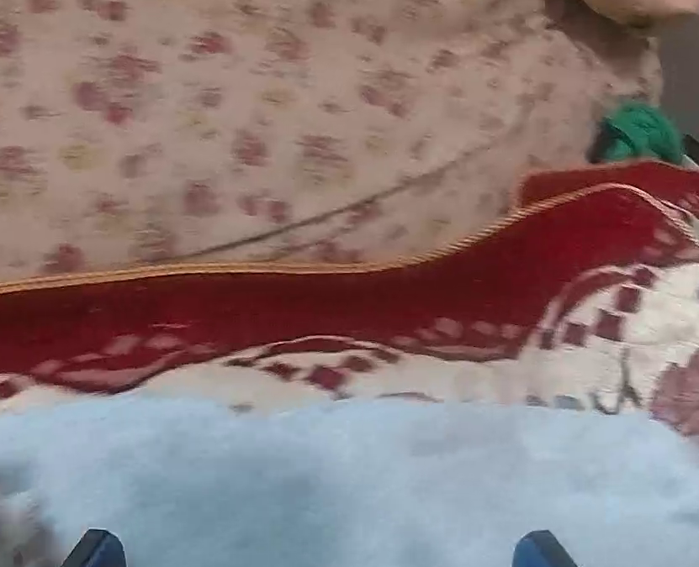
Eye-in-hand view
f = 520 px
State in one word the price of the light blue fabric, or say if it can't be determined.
Unknown
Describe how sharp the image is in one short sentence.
The image is somewhat blurry, with soft detail.
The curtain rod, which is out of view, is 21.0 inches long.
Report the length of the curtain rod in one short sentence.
The curtain rod is 21.0 inches long.
what depth is the pink floral quilt near (156, 61) at
roughly 38.2 cm
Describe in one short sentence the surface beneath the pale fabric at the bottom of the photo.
It lies on a dark red and cream patterned textile with a gold-coloured edge.
